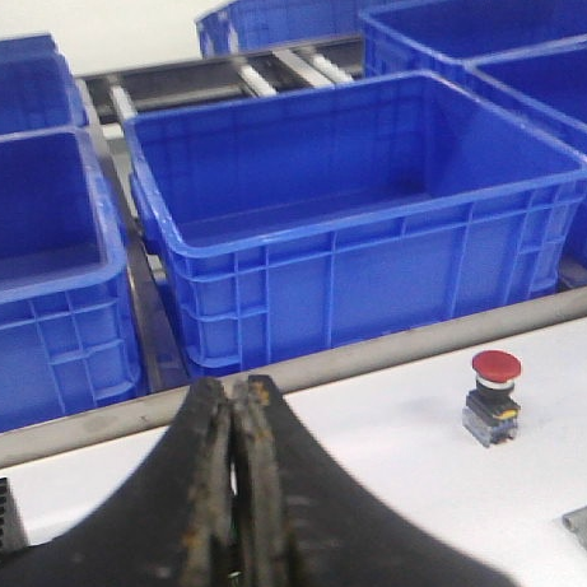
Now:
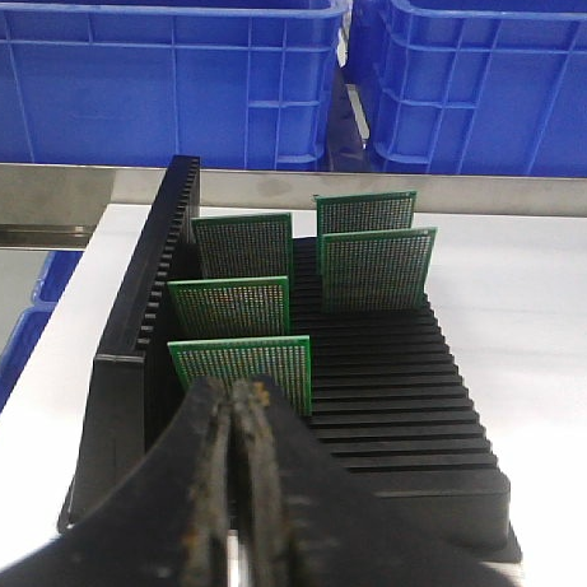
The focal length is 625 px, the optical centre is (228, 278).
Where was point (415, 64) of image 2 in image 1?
[203, 291]
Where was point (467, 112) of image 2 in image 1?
[262, 316]
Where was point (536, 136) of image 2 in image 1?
[327, 316]
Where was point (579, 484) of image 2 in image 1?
out of view
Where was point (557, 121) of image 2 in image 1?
[340, 301]
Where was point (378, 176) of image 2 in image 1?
hidden
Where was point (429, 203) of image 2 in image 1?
hidden
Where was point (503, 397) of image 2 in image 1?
out of view
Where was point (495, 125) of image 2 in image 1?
[289, 317]
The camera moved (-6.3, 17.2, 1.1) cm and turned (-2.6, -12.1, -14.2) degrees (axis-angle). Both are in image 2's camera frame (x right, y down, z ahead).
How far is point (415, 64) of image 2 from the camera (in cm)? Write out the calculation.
Match in image 1: (203, 291)
Lens distortion: small
With the camera's turn undone = (203, 291) rotated by (2.6, 12.1, 14.2) degrees = (336, 273)
Shift in y = 273 − 64 = 209 px
Pixels from centre = 273 − 278 = -5 px
Depth = (focal length × move down − pixels from centre × move ahead) ÷ shift = (625 × 17.2 − (-5) × 1.1) ÷ 209 = (10750 − (-5.5)) ÷ 209 = 10755.5 ÷ 209 = 51.5 cm
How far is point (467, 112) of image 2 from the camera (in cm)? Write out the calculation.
Match in image 1: (262, 316)
Lens distortion: small
With the camera's turn undone = (262, 316) rotated by (2.6, 12.1, 14.2) degrees = (389, 313)
Shift in y = 313 − 112 = 201 px
Pixels from centre = 313 − 278 = 35 px
Depth = (focal length × move down − pixels from centre × move ahead) ÷ shift = (625 × 17.2 − 35 × 1.1) ÷ 201 = (10750 − 38.5) ÷ 201 = 10711.5 ÷ 201 = 53.3 cm
